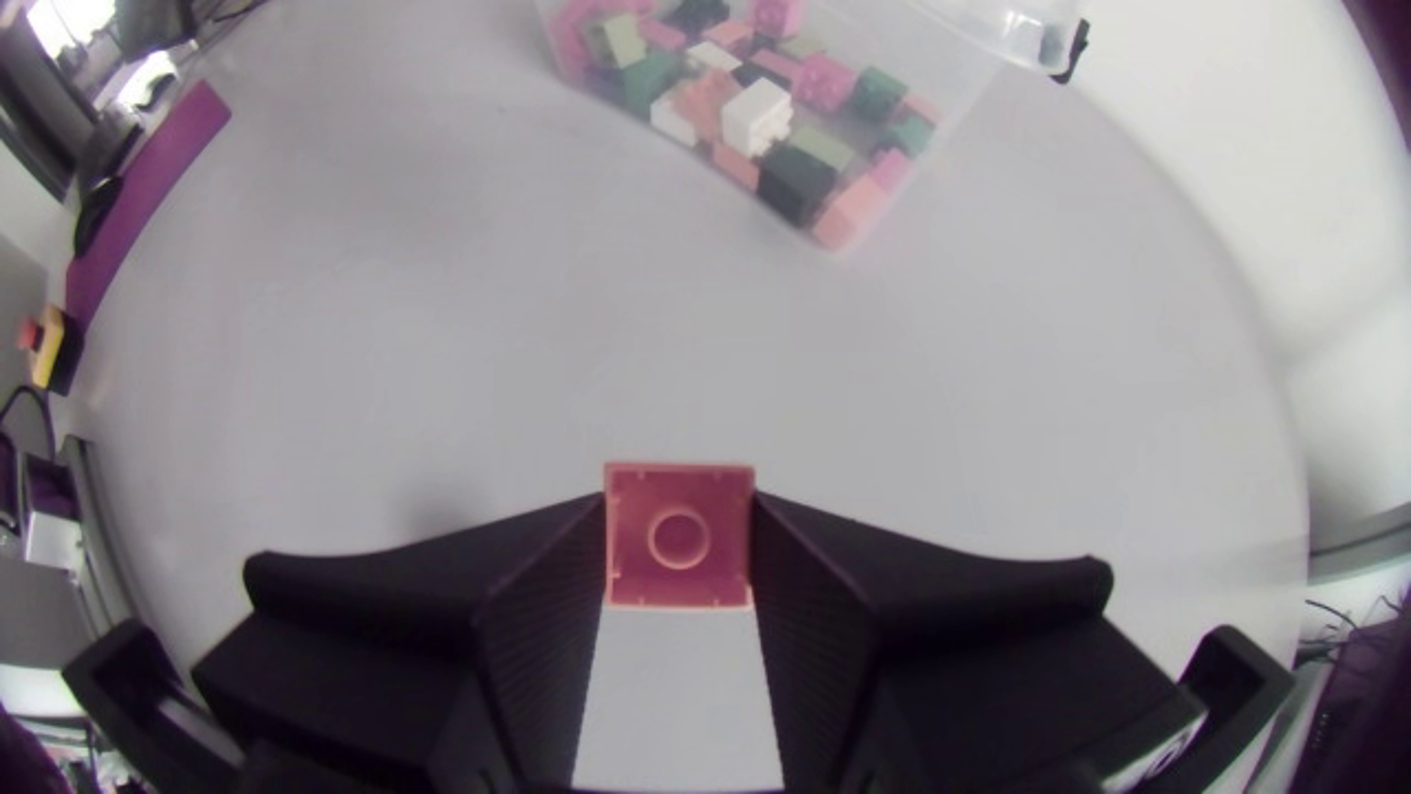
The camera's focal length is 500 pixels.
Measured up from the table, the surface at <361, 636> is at 18 cm.
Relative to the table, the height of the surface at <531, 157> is 0 cm.
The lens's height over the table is 22 cm.
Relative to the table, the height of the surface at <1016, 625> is 18 cm.
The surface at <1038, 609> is 18 cm above the table.
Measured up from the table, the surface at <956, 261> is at 0 cm.
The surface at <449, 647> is 18 cm above the table.
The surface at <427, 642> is 18 cm above the table.
